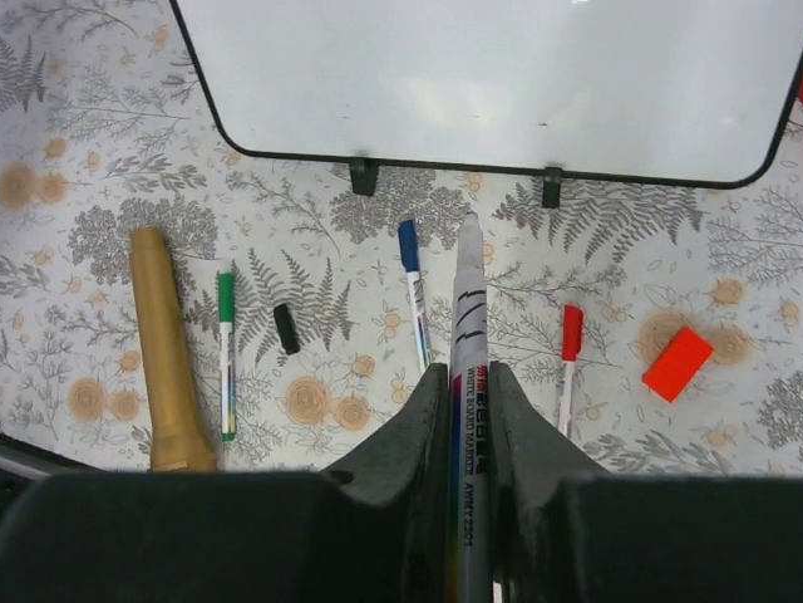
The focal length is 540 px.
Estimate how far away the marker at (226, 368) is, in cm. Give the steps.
Real size ≈ 15.3 cm
Edge pixels: (225, 261), (227, 441)
Size in the image = √((227 - 225)² + (441 - 261)²) = 180 px
Depth = focal length × real size / size in the image = 540 × 15.3 / 180 = 45.9 cm
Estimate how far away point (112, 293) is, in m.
0.490
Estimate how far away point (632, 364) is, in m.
0.407
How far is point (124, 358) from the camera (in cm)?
48.3
